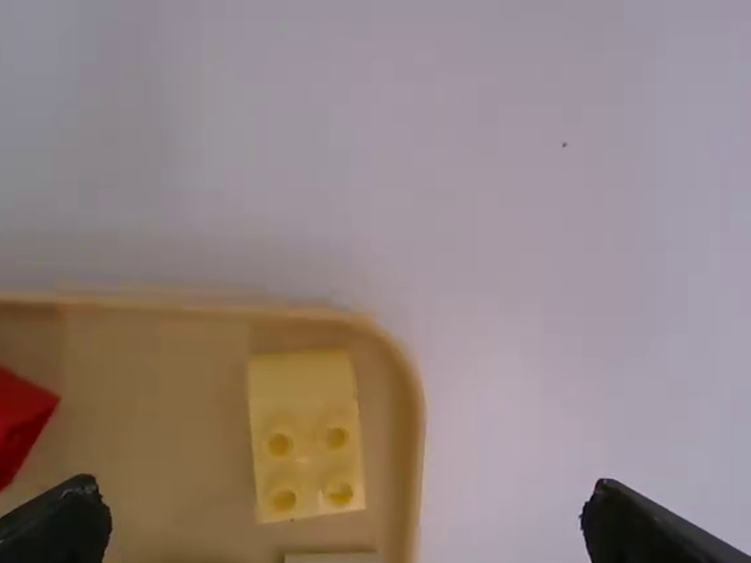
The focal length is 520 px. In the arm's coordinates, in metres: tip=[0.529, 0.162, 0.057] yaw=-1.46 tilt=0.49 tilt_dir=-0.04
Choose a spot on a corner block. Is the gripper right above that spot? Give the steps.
Corner block: pixel (307, 441)
Spot straight below the gripper: (327, 442)
Error right in the picture ≈ -0.006 m
Error up in the picture ≈ 0.000 m
Picture right, in the arm's axes = (cos(yaw), sin(yaw)) = (cos(-1.46), sin(-1.46)) = (0.111, -0.994)
Picture up, in the arm's axes = (-sin(yaw), cos(yaw)) = (0.994, 0.111)
Move = error right * picture right + error up * picture up = -0.006 * (0.111, -0.994) + 0.000 * (0.994, 0.111) = (-0.001, 0.006) m
Target = tip + move = (0.529, 0.162) + (-0.001, 0.006) = (0.528, 0.168) m
Length of the move = sqrt((-0.001)^2 + 0.006^2) = 0.006 m
Lined up (within 0.02 m)? 0.006 < 0.02, so yes
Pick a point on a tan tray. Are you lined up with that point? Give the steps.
Tan tray: pixel (405, 421)
Spot straight below the gripper: (327, 442)
Error right in the picture ≈ 0.027 m
Error up in the picture ≈ 0.002 m
Picture right, in the arm's axes = (cos(yaw), sin(yaw)) = (cos(-1.46), sin(-1.46)) = (0.111, -0.994)
Picture up, in the arm's axes = (-sin(yaw), cos(yaw)) = (0.994, 0.111)
Move = error right * picture right + error up * picture up = 0.027 * (0.111, -0.994) + 0.002 * (0.994, 0.111) = (0.005, -0.027) m
Target = tip + move = (0.529, 0.162) + (0.005, -0.027) = (0.534, 0.135) m
Length of the move = sqrt(0.005^2 + (-0.027)^2) = 0.027 m
Lined up (within 0.02 m)? 0.027 >= 0.02, so no
